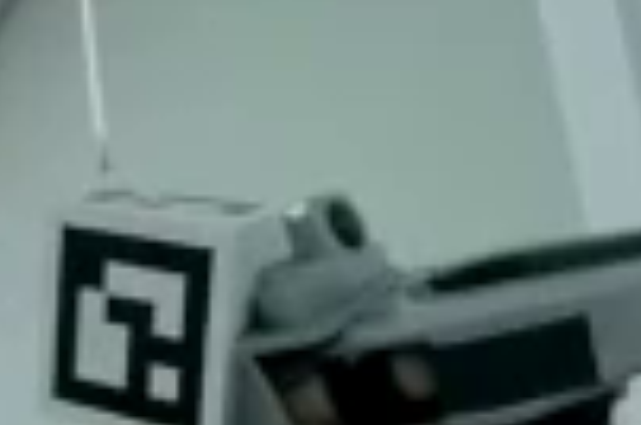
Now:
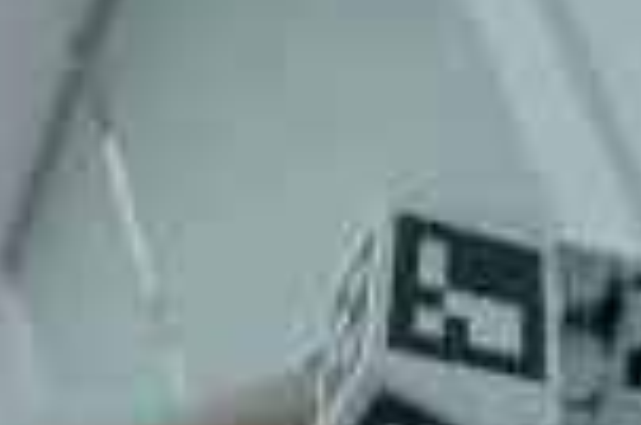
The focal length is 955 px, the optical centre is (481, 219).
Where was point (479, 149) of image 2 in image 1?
[498, 61]
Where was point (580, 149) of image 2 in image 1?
[609, 77]
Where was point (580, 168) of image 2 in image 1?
[604, 97]
